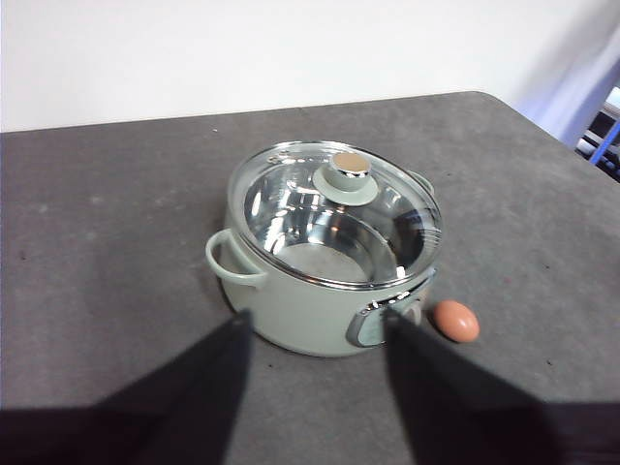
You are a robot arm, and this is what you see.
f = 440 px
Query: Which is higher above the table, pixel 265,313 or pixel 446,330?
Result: pixel 265,313
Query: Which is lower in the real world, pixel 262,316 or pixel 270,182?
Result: pixel 262,316
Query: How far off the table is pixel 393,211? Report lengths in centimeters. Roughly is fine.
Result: 10 centimeters
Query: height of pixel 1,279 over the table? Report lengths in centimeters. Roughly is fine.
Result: 0 centimeters
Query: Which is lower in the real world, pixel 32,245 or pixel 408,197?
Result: pixel 32,245
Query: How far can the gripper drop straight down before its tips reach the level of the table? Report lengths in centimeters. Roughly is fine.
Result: 32 centimeters
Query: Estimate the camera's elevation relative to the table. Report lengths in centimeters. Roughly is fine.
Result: 43 centimeters
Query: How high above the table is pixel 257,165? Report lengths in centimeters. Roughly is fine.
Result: 14 centimeters
